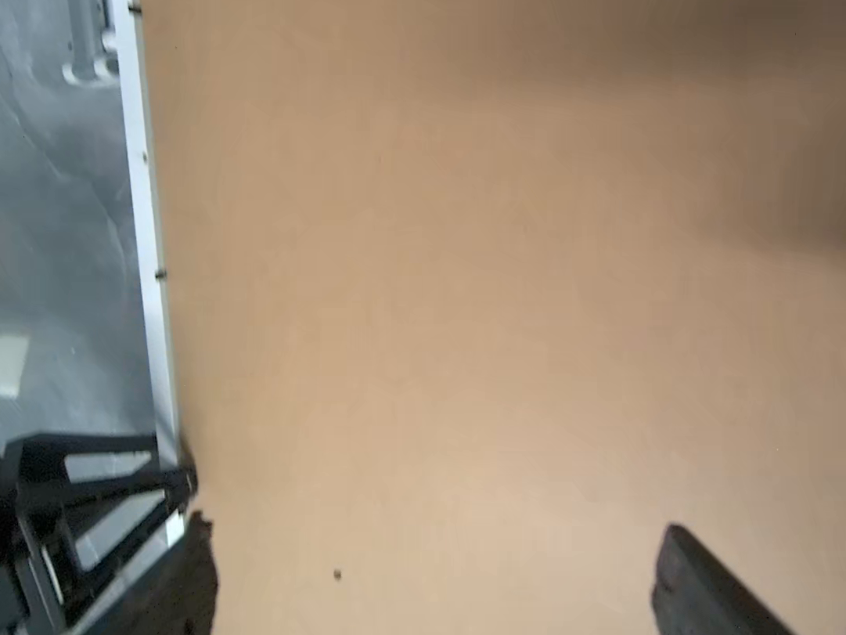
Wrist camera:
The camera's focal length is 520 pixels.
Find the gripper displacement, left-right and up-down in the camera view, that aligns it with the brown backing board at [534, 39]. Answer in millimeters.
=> 37mm to the right, then 69mm up
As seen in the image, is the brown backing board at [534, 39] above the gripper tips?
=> yes
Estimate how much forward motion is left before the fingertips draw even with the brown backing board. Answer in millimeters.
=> approx. 124mm
